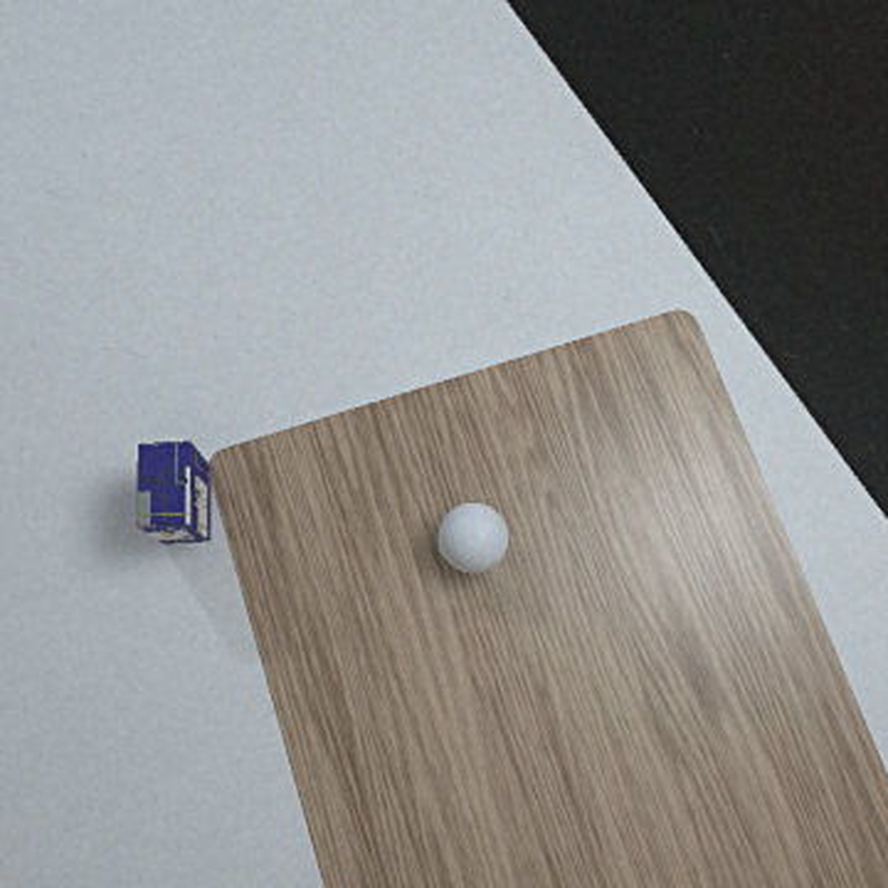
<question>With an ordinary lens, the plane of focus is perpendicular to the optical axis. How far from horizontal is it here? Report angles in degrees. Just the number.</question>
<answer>14</answer>
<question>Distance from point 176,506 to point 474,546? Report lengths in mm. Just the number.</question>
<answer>162</answer>
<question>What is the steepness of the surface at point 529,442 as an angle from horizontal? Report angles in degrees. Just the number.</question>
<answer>0</answer>
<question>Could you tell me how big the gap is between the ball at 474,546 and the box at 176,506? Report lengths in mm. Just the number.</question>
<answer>133</answer>
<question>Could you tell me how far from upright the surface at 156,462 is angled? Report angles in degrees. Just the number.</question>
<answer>90</answer>
